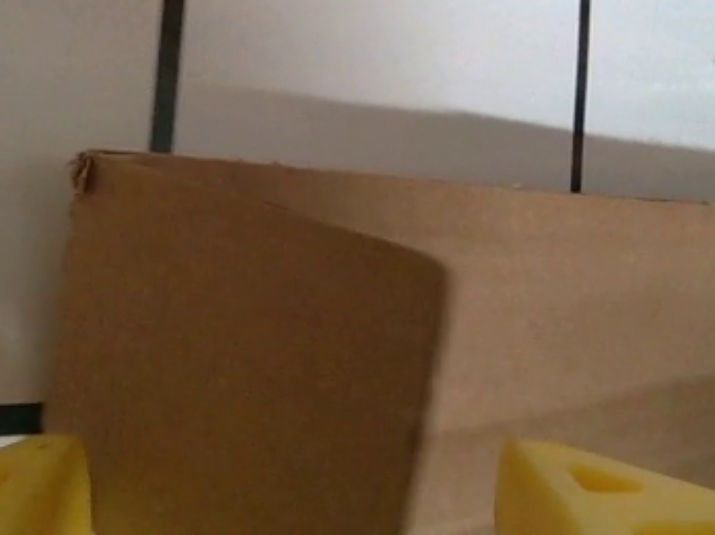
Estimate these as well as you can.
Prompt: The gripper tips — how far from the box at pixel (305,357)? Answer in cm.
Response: 2

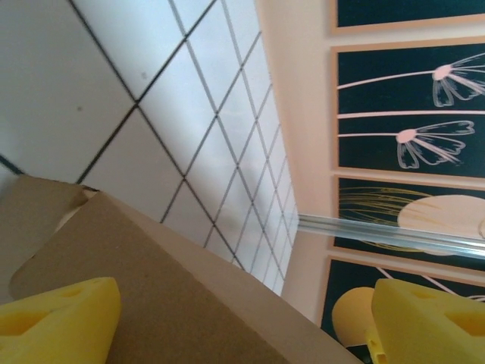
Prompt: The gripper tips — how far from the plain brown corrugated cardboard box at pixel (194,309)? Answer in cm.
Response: 2

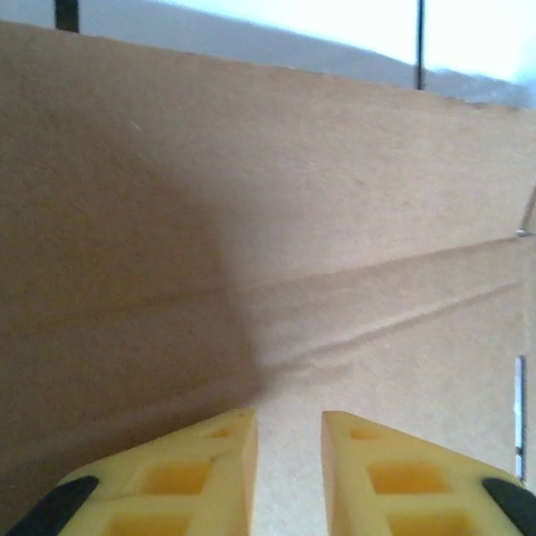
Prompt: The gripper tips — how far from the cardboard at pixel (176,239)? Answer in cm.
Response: 5

